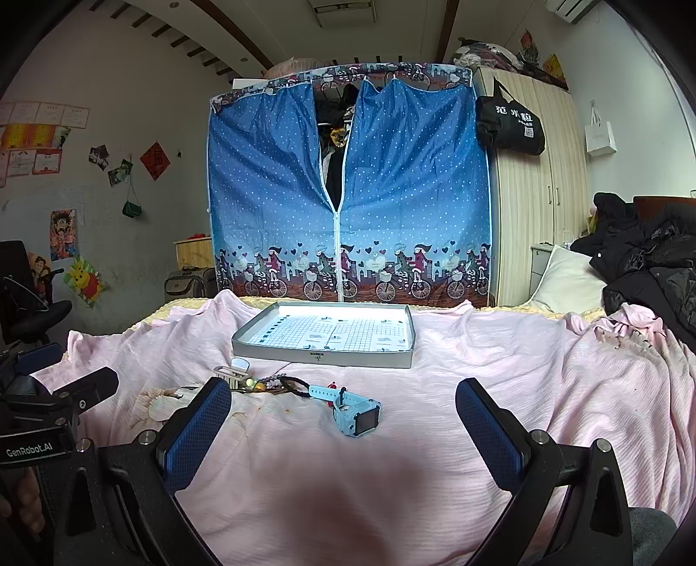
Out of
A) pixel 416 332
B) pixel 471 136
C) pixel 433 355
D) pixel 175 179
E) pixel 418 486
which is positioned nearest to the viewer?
pixel 418 486

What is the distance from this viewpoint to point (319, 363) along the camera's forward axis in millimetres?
460

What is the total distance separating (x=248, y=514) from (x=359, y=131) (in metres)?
1.39

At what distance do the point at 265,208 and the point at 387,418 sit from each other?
1.25m

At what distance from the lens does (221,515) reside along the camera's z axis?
159 millimetres

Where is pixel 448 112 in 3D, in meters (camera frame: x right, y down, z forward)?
(0.519, -0.945, 0.999)

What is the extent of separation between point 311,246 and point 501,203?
100.9 centimetres

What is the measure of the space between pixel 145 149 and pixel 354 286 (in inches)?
97.23

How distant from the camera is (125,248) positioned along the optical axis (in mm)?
1719

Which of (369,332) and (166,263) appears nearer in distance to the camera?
(369,332)

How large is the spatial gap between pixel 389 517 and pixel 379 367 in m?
0.28

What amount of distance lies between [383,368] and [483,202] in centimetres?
110.1

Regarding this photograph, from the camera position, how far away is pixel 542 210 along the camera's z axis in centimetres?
107.3

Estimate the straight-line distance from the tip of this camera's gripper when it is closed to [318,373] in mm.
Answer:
320

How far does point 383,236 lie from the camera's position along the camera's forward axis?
47.53 inches

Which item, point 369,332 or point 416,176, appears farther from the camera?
point 416,176

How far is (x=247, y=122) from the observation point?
1173mm

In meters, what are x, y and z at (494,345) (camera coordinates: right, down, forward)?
(0.291, 0.079, 0.453)

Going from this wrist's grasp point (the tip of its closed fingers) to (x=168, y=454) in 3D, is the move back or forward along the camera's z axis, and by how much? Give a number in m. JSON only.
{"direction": "back", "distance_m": 0.073}

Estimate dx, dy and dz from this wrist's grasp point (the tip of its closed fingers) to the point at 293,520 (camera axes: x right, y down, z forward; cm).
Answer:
(-4.2, 14.0, 3.3)

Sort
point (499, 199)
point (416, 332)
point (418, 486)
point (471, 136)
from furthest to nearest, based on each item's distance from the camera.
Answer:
point (499, 199) > point (471, 136) > point (416, 332) > point (418, 486)

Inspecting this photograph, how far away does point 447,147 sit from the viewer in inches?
41.78

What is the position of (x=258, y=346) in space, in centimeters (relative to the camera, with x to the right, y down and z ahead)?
(-15.7, 7.8, 47.3)

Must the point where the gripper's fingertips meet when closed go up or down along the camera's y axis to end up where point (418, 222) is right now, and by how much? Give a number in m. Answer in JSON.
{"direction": "up", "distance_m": 0.410}

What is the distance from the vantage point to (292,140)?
3.813 ft

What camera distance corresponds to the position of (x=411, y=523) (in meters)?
0.16

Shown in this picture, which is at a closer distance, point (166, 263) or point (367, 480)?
point (367, 480)
